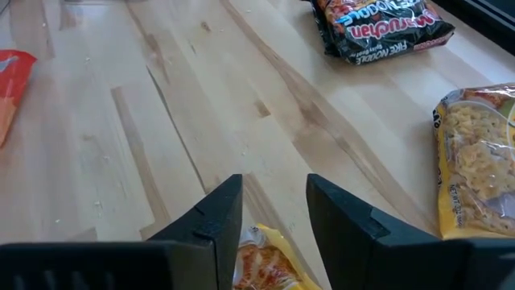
The dark packet, left of the hand or right of it? Reply in plain English.
Answer: Relative to the gripper, the dark packet is on the right.
Would you say the end effector should go up or down, in its camera view, to point directly at the dark packet? Reply in plain English.
Answer: For the jaws to point directly at the dark packet, the camera frame direction is up.
find the forward offset of the dark packet from the fingertips along the approach axis
Reply in plain English.
Answer: The approach depth from the fingertips to the dark packet is about 19.6 centimetres.
